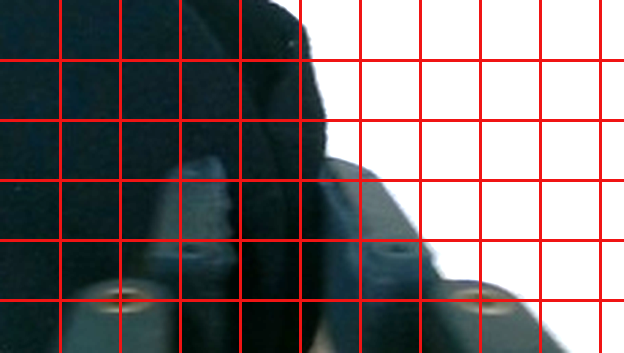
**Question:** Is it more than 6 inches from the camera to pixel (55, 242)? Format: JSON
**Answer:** {"value": false}

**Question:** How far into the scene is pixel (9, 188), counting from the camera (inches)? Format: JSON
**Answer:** {"value_in": 4.3}

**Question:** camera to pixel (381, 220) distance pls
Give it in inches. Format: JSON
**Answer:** {"value_in": 3.2}

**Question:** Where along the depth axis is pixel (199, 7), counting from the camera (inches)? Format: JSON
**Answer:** {"value_in": 4.4}

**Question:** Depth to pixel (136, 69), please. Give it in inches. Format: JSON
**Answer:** {"value_in": 4.3}

